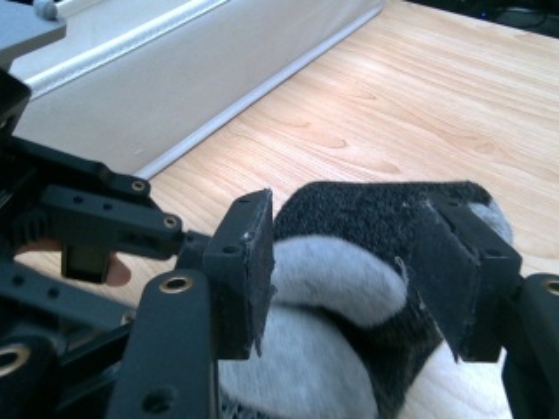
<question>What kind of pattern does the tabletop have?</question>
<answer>It has a light wood-grain pattern with fine streaks.</answer>
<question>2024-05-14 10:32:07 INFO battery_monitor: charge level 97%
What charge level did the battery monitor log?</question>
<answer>97%</answer>
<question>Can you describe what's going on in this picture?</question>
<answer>A black robotic gripper has its two jaws positioned around a soft, fuzzy black and grey item on a light wooden surface. A pale, fabric-like box or bin stands at the upper left, and part of a fingertip shows behind the gripper on the left.</answer>
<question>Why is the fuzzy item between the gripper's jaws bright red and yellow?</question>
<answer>It's actually black and grey.</answer>
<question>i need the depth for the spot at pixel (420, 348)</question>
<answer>approx. 13.7 centimeters</answer>
